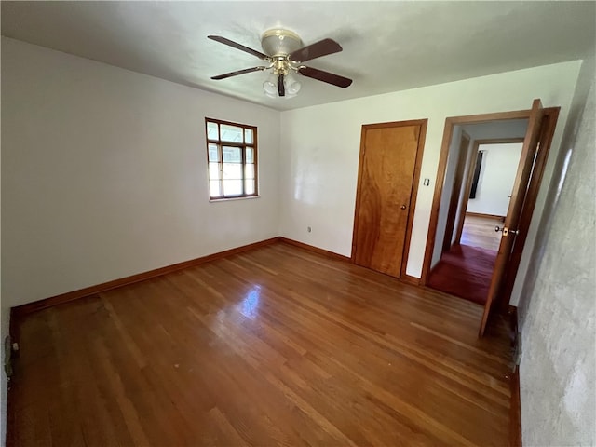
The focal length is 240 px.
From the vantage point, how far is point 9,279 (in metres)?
2.16

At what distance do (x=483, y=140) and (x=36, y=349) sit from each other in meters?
6.51

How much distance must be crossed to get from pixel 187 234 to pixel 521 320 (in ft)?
12.5

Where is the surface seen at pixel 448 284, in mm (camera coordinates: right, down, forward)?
(1967, 798, 3111)

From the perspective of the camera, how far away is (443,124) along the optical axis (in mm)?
2658

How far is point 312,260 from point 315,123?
218 centimetres

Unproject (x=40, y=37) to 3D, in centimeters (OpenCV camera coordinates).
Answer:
(-206, -149, 191)

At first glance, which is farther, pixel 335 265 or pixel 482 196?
pixel 482 196

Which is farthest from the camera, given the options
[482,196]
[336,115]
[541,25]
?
[482,196]

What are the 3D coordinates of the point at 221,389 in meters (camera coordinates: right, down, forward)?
(-0.51, 1.11, 1.59)

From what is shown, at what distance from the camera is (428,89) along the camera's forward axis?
2.70 meters

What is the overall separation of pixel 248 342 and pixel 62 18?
2.73m

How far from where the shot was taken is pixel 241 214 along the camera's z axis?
398 centimetres

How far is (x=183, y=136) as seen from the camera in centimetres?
306

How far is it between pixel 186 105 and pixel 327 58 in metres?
1.94

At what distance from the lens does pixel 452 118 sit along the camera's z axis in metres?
2.59

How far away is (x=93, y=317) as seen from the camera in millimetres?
2260

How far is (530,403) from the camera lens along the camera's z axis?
125 centimetres

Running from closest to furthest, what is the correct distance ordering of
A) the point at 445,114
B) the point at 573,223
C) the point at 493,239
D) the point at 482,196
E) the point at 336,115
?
1. the point at 573,223
2. the point at 445,114
3. the point at 336,115
4. the point at 493,239
5. the point at 482,196

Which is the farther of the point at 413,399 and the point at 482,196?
the point at 482,196

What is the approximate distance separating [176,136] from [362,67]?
2.30m

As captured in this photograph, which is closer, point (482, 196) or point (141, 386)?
point (141, 386)

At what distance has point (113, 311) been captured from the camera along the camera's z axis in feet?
7.72
